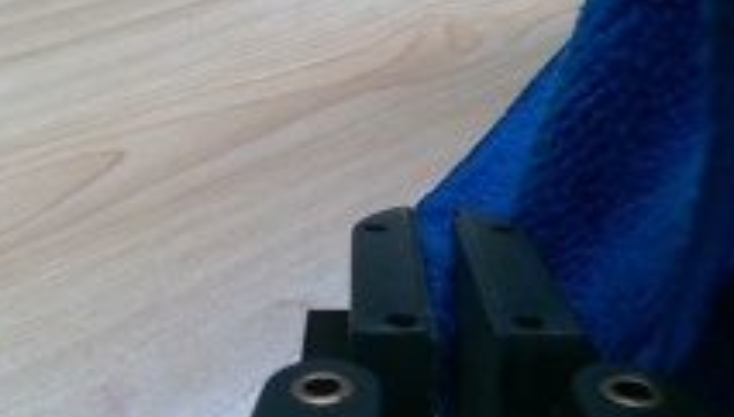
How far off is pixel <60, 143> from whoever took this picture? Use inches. 7.4
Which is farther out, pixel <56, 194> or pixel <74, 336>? pixel <56, 194>
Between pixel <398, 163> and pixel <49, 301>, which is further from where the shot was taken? pixel <398, 163>
